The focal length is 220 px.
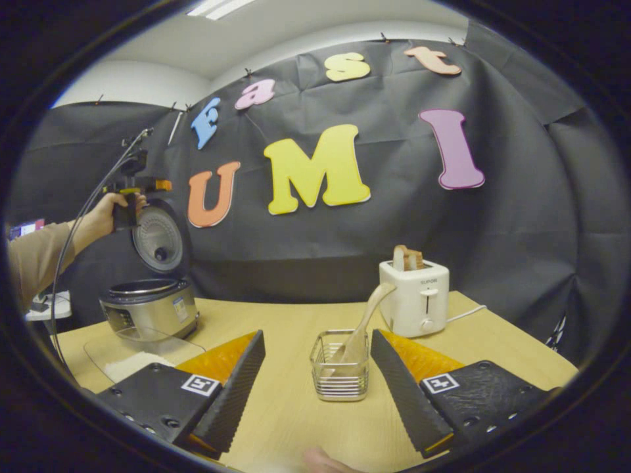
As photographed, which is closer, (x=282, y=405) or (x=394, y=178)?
(x=282, y=405)

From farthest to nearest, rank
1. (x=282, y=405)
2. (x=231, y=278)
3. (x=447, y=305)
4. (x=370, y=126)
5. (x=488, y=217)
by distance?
(x=231, y=278)
(x=370, y=126)
(x=488, y=217)
(x=447, y=305)
(x=282, y=405)

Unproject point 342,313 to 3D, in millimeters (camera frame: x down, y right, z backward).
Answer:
(244, 79, -577)

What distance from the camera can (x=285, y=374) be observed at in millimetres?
290

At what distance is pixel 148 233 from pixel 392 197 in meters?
0.735

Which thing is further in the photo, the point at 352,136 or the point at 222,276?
the point at 222,276

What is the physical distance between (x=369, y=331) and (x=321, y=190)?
49.4cm

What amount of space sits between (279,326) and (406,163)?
2.099ft

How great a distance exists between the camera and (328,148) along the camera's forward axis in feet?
2.239

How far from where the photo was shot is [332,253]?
665 millimetres

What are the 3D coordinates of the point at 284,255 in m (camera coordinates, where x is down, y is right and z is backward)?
(0.069, -0.104, -0.720)

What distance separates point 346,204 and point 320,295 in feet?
1.127

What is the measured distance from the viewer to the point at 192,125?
3.292 feet

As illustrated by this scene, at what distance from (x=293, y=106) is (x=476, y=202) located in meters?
0.788

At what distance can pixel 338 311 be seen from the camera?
59.9 cm

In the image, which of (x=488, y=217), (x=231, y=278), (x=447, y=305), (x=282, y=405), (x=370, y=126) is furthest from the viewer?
(x=231, y=278)

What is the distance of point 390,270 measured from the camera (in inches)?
18.21

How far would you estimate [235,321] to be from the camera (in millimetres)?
565

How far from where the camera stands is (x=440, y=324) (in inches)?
14.14

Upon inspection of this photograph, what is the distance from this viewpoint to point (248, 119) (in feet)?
2.746

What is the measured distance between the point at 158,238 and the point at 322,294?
0.558 m

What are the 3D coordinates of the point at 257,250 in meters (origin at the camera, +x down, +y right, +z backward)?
(0.054, -0.208, -0.757)

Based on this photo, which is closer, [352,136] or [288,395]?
[288,395]
